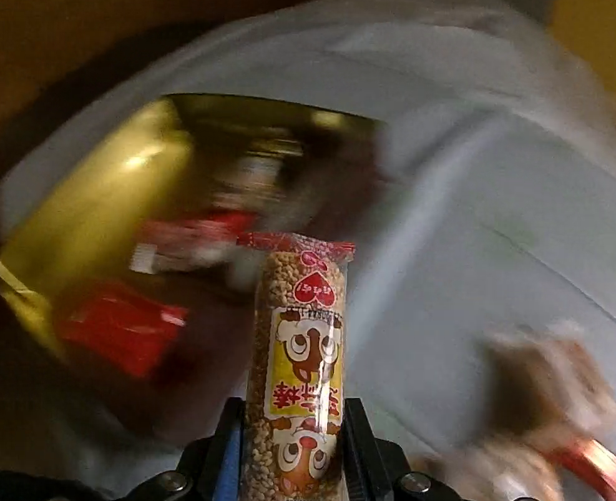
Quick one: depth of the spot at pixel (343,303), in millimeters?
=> 114 mm
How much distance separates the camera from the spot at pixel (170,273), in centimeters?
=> 28.1 cm
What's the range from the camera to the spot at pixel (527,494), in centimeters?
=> 14.7 cm
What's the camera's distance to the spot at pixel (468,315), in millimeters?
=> 237 mm
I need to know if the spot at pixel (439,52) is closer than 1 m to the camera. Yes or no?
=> yes
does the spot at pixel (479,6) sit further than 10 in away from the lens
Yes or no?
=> yes
